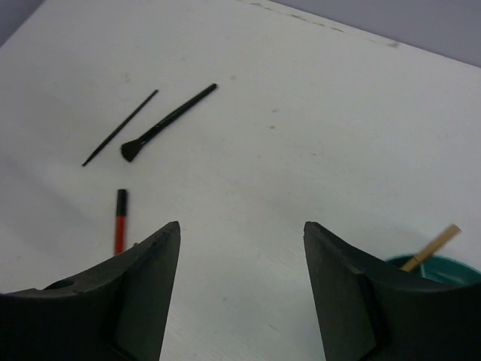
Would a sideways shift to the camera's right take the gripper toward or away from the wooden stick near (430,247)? Toward.
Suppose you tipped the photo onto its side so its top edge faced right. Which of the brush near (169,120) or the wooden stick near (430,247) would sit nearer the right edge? The brush.
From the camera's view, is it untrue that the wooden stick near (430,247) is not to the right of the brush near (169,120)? Yes.
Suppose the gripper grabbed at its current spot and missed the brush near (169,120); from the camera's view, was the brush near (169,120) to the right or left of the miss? Left.
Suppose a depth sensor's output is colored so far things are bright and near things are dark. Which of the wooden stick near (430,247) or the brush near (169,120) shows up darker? The wooden stick.
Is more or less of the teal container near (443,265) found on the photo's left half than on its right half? Less.
